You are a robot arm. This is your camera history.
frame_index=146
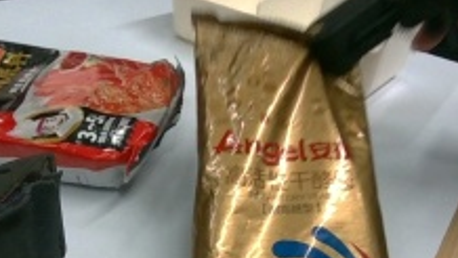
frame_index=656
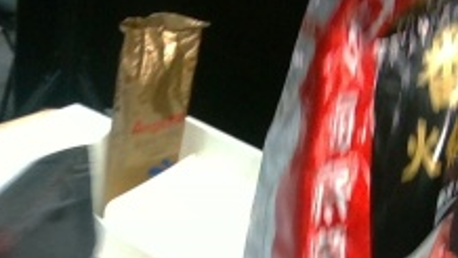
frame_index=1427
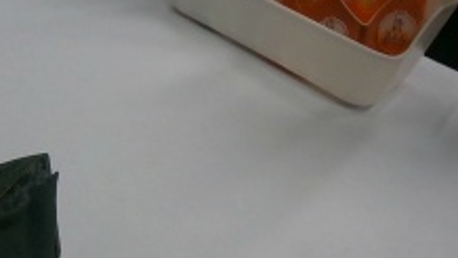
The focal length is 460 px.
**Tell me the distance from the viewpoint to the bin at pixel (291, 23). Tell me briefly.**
36.0 cm or so.

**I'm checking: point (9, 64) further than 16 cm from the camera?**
Yes.

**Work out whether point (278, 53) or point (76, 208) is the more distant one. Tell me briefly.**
I think point (278, 53).

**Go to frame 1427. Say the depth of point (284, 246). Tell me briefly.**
Its depth is about 22.4 cm.

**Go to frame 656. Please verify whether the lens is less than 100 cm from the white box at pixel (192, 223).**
Yes.

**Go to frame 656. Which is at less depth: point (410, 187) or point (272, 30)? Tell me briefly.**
Point (410, 187) is nearer.

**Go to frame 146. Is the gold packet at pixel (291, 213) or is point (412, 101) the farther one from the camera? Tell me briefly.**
Point (412, 101) is further.

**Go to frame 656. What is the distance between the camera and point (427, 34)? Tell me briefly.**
It's about 13.5 cm away.

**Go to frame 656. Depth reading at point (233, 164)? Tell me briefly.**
That's 42.8 cm.

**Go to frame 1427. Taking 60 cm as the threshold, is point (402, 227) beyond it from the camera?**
No.

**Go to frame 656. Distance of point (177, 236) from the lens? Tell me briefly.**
40.6 cm or so.

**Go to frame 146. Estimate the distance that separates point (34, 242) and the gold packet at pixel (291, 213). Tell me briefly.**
The distance is about 12.7 cm.

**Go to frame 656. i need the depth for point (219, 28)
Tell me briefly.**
Somewhere near 111.8 cm.

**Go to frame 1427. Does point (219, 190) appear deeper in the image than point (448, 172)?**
No.

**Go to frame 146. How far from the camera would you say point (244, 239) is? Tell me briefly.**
It's 18.4 cm away.

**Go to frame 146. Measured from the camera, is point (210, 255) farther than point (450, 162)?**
No.

